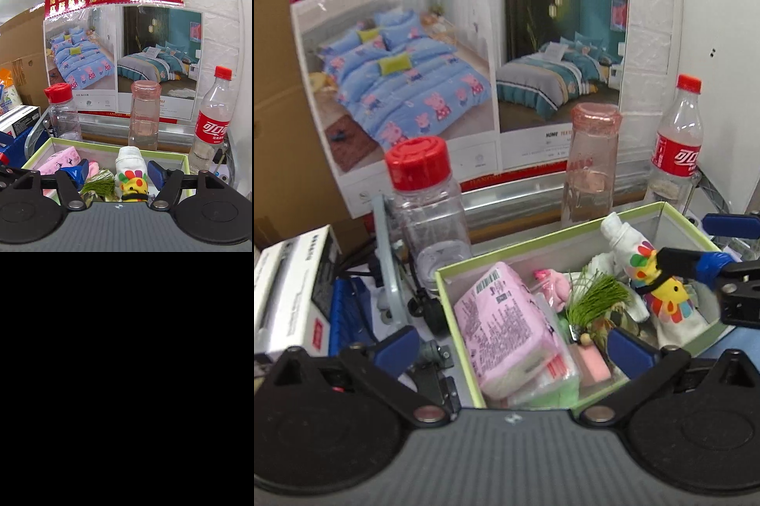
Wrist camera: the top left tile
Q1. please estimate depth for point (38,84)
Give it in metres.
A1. Maybe 0.394 metres.

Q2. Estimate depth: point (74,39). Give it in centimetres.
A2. Somewhere near 29.7 centimetres.

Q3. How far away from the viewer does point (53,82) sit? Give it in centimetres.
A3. Around 36.3 centimetres.

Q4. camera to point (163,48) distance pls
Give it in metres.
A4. 0.284 metres from the camera.

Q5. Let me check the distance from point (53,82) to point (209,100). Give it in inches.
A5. About 15.3 inches, straight-line.

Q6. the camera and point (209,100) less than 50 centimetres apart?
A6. Yes

